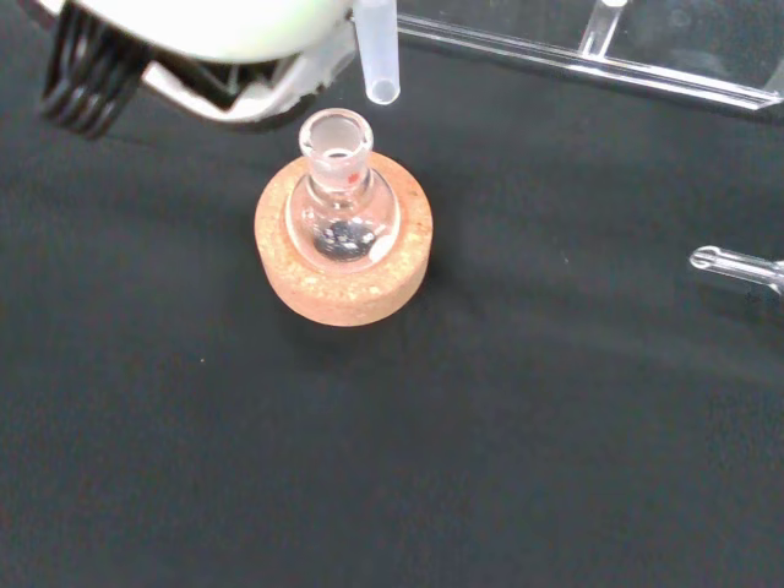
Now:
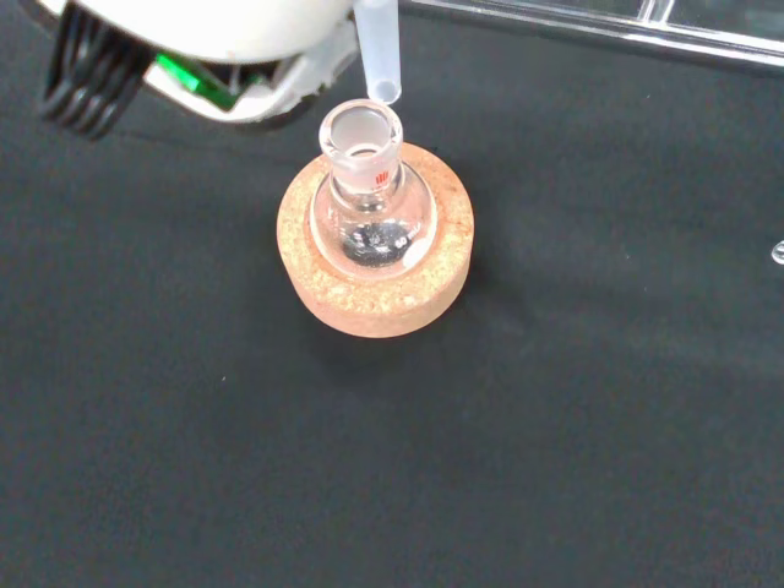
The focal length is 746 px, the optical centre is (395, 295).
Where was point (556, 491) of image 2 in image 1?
[500, 463]
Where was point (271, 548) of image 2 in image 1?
[243, 511]
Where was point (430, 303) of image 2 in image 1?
[393, 294]
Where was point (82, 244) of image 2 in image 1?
[70, 236]
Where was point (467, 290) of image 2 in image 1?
[425, 285]
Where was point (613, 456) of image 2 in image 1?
[550, 433]
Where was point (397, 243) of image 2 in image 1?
[365, 238]
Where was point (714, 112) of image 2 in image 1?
[644, 136]
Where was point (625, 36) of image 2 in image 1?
[567, 66]
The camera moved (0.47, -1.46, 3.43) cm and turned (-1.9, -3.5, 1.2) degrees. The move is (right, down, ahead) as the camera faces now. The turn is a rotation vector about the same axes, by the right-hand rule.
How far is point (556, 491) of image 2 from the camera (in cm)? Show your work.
Same point in image 1: (500, 463)
Lens distortion: small
Without the rotation = (500, 463) rotated by (1.9, 3.5, -1.2) degrees = (549, 436)
Parallax in y = 436 − 491 = -55 px
Pixels from centre = 436 − 295 = 141 px
Depth = (focal length × move down − pixels from centre × move ahead) / parallax = (746 × (-1.46) − 141 × 3.43) / (-55) = (-1089.16 − 483.63) / (-55) = -1572.79 / (-55) = 28.6 cm
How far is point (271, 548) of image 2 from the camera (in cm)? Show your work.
Same point in image 1: (243, 511)
Lens distortion: small
Without the rotation = (243, 511) rotated by (1.9, 3.5, -1.2) degrees = (295, 485)
Parallax in y = 485 − 548 = -63 px
Pixels from centre = 485 − 295 = 190 px
Depth = (focal length × move down − pixels from centre × move ahead) / parallax = (746 × (-1.46) − 190 × 3.43) / (-63) = (-1089.16 − 651.7) / (-63) = -1740.86 / (-63) = 27.6 cm
